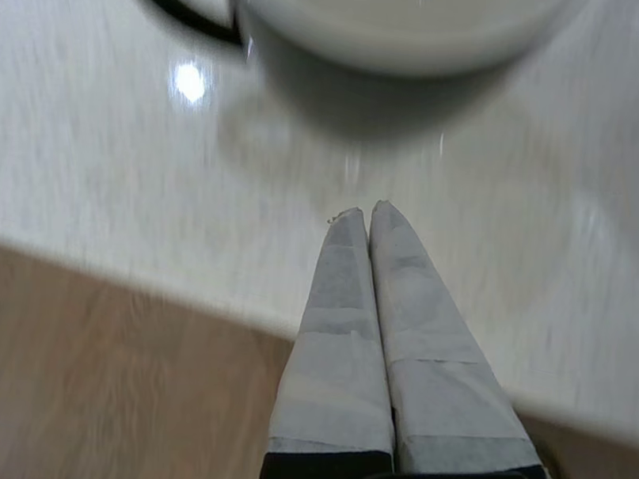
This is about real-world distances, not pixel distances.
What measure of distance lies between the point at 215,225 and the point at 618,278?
0.155 m

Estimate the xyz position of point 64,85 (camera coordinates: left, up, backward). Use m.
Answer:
(0.103, 0.062, -0.208)

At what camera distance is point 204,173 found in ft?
0.663

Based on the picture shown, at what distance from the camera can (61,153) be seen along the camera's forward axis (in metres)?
0.206

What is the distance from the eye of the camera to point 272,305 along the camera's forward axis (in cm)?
19.5

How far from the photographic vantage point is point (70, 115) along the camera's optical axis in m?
0.207

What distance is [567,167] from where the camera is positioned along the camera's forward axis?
0.200 meters

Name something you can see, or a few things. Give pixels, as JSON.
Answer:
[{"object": "cup", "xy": [398, 34]}]

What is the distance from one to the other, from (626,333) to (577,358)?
0.070 feet

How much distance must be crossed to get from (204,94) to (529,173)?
5.15 inches

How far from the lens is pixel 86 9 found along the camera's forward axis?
0.212 metres

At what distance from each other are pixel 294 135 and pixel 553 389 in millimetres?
137

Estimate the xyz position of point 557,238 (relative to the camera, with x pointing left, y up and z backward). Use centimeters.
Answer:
(-9.1, 0.0, -19.5)

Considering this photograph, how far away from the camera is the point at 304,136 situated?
0.663ft

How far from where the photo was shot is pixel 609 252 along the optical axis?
0.638 feet
